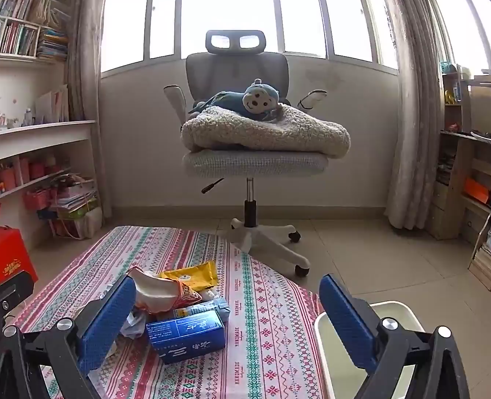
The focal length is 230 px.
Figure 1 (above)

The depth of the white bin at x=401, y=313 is 34.6 centimetres.
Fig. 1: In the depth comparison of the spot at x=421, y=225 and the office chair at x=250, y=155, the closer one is the office chair at x=250, y=155.
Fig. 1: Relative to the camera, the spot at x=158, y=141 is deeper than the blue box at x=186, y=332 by 106.2 centimetres.
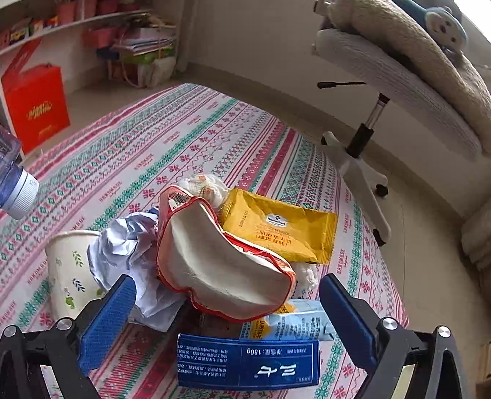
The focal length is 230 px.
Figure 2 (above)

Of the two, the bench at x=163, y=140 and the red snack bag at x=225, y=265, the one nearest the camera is the red snack bag.
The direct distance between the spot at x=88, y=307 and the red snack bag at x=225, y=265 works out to 8.6 centimetres.
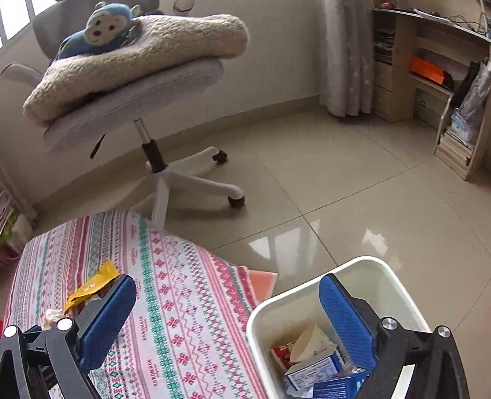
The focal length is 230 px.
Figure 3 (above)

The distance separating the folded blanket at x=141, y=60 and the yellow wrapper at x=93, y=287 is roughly 44.3 centimetres.
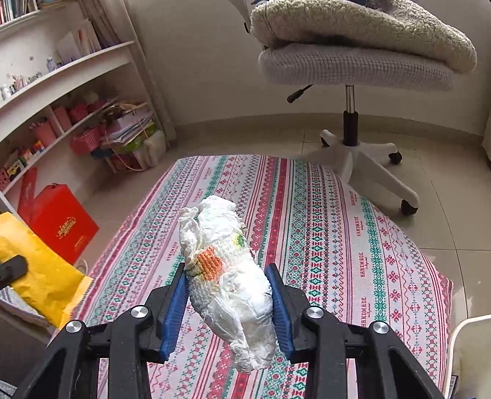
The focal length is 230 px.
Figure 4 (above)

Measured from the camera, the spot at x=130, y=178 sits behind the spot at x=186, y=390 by 101.4 centimetres.
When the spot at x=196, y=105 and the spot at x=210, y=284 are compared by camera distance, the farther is the spot at x=196, y=105.
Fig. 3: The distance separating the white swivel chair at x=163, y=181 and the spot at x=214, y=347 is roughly 62.4 centimetres.
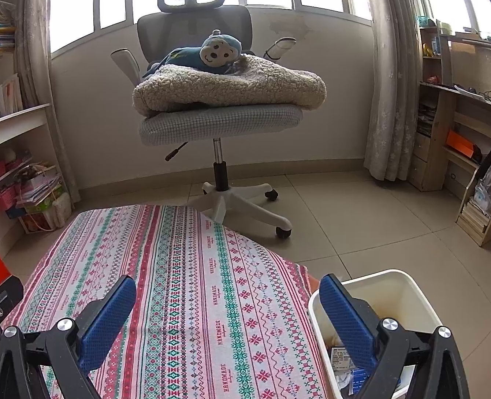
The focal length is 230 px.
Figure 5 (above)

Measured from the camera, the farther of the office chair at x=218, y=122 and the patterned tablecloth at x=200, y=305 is the office chair.
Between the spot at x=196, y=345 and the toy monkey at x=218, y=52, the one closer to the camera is the spot at x=196, y=345.
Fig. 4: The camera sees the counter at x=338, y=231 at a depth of 33.4 centimetres.
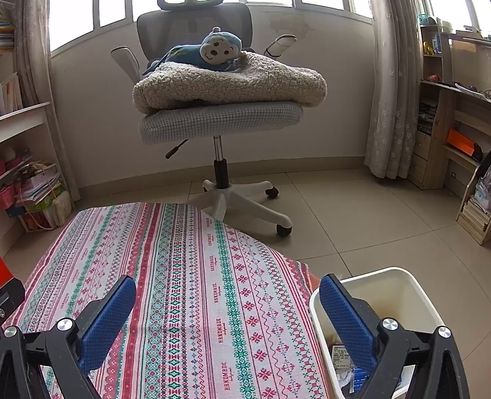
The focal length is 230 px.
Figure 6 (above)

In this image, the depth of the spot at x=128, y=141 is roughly 119.5 centimetres.
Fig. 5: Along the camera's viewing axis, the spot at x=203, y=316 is 30.9 centimetres out.
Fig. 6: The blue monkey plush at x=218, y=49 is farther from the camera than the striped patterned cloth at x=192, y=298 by 18.1 centimetres.
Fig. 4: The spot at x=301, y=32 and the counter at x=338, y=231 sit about 36.8 centimetres from each other.
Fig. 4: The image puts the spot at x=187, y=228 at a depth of 11.2 centimetres.
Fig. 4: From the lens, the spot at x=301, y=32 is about 33.4 centimetres away.
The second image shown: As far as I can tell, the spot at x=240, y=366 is 12.7 centimetres from the camera.
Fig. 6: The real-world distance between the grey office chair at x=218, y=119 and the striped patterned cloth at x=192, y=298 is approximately 40.7 centimetres.
